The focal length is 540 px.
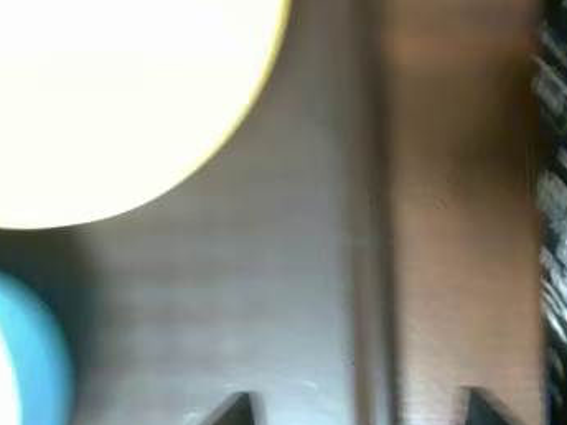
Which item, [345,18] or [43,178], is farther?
[43,178]

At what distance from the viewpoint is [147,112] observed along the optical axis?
0.733 feet

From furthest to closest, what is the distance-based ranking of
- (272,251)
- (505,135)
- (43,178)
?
(43,178) → (272,251) → (505,135)

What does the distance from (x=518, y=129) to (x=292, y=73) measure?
87 mm

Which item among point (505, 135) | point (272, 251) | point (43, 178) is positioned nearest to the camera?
point (505, 135)

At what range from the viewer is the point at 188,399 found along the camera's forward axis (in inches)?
8.48

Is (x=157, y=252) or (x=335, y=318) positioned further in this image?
(x=157, y=252)

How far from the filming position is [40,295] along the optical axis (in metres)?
0.24

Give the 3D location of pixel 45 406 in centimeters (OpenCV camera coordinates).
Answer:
(-8.9, 7.3, 21.0)

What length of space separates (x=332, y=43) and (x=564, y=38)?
84 mm

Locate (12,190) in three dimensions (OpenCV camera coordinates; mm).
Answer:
(-111, -9, 237)

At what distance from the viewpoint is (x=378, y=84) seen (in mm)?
202

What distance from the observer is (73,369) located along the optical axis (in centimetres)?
23.0

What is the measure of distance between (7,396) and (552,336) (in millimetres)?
191

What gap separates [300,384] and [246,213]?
69mm

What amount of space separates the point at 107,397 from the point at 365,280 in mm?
117

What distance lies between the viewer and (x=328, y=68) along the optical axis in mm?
206

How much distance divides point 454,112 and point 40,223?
0.16 meters

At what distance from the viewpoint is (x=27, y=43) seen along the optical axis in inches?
9.45

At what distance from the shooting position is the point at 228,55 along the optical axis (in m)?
0.21

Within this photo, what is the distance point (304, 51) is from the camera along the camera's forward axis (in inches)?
8.25

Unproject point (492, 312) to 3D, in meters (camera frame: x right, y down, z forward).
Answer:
(0.076, 0.036, 0.186)
